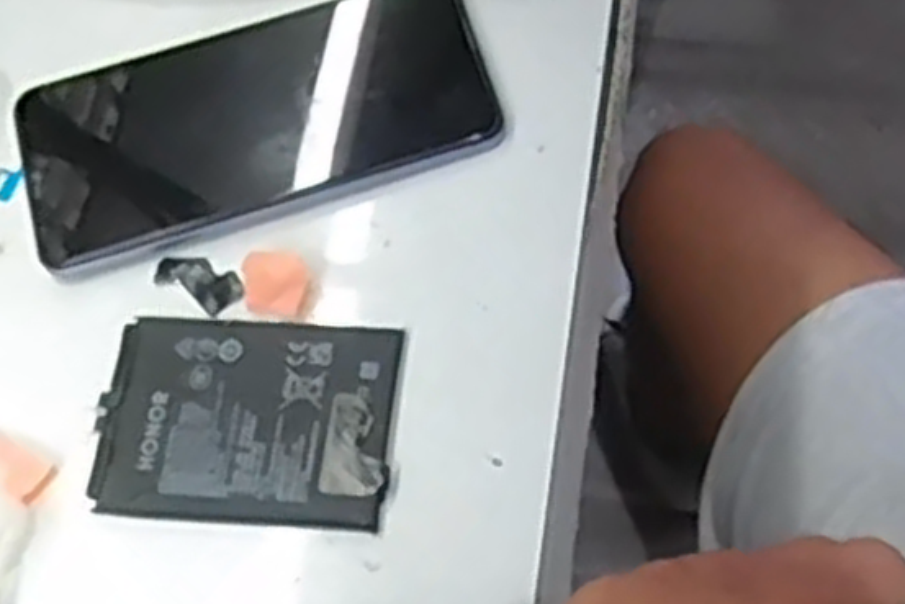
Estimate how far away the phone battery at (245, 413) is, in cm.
37.6
